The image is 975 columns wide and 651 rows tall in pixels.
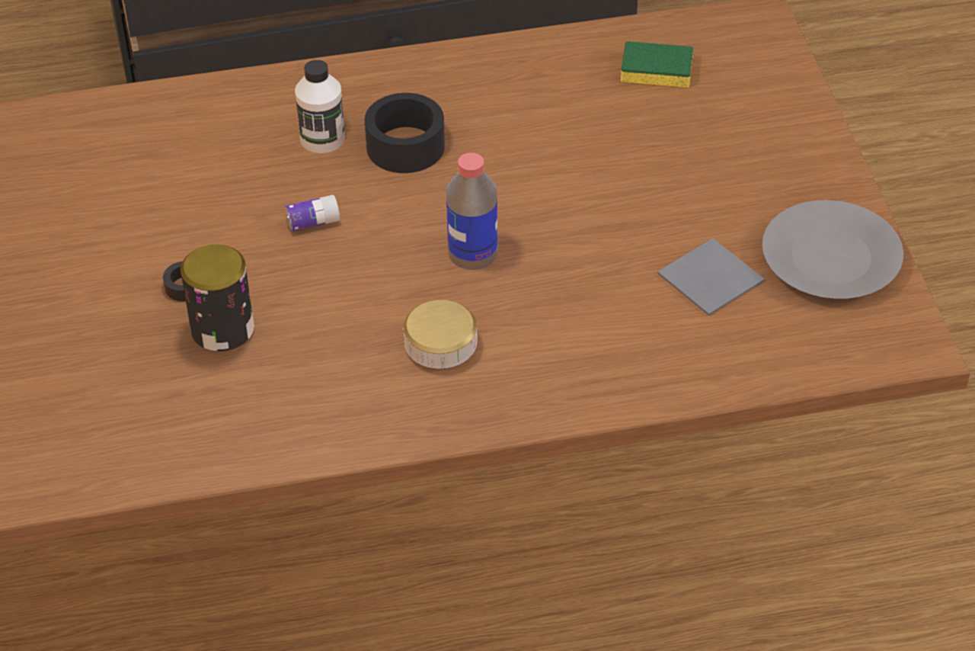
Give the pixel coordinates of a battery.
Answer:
[312,213]

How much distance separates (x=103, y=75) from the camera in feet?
12.059

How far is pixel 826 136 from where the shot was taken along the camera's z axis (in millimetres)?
2609

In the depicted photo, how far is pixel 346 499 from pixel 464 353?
730 millimetres

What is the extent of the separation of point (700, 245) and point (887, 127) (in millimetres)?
1201

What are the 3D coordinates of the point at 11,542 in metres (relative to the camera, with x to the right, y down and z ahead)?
(-0.519, 0.236, 2.204)

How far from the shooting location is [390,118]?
2611 millimetres

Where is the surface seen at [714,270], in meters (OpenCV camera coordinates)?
(0.273, -0.066, 2.439)

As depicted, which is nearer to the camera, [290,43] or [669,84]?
[669,84]

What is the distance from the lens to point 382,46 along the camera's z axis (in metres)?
3.307

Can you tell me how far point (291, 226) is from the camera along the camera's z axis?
8.137ft

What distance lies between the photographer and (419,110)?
8.539ft

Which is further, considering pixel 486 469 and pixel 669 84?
pixel 486 469

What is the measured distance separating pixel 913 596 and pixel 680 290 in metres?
0.724

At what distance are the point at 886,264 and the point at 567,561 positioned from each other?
0.734 m

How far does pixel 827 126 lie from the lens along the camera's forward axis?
2.623 m

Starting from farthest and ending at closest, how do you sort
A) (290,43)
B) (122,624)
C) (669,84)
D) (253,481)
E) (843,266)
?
(290,43) > (122,624) > (669,84) > (843,266) > (253,481)

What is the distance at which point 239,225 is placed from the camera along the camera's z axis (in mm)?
2507
